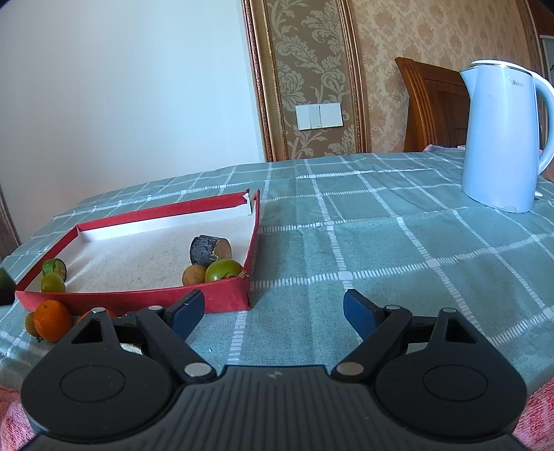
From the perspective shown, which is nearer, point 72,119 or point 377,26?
point 72,119

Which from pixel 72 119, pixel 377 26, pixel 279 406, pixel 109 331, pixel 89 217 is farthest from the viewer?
pixel 377 26

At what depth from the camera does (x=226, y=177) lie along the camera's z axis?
57.9 centimetres

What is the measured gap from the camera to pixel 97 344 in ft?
0.187

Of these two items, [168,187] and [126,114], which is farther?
[126,114]

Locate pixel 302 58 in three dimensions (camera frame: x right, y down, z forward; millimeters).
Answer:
(98, -596, 751)

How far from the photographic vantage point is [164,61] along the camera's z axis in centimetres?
71.8

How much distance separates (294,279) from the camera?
0.757 feet

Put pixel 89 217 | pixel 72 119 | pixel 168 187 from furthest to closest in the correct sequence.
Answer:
pixel 72 119, pixel 168 187, pixel 89 217

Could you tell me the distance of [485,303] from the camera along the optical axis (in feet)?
0.512

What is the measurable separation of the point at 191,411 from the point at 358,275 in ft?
0.670

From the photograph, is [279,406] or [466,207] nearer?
[279,406]

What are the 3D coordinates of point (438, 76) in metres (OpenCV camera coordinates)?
(0.768, -0.723, 0.869)

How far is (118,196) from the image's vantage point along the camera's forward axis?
24.59 inches

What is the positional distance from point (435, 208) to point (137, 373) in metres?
0.382

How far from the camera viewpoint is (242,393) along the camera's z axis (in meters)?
0.048

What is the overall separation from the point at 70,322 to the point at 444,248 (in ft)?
1.289

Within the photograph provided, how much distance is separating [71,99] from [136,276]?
0.919m

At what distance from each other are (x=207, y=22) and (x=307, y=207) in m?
0.841

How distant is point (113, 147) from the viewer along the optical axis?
790mm

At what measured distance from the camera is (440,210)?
31.1cm

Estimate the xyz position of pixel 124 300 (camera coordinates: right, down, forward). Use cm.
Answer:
(-12.6, 5.8, 18.7)

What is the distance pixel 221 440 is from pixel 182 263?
10.21 inches
